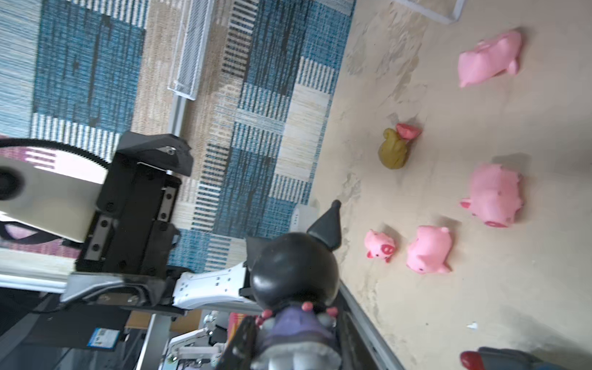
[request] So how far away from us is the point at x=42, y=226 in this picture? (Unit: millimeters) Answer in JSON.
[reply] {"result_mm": 191}
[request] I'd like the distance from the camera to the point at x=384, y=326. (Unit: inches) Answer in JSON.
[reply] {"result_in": 11.4}
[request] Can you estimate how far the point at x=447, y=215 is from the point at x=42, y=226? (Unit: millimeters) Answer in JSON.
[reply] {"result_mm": 348}
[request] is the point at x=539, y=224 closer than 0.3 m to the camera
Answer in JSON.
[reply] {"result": true}
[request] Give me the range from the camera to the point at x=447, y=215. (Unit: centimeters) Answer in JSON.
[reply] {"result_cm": 23.7}
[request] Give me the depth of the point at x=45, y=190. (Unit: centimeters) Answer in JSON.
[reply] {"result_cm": 19.2}
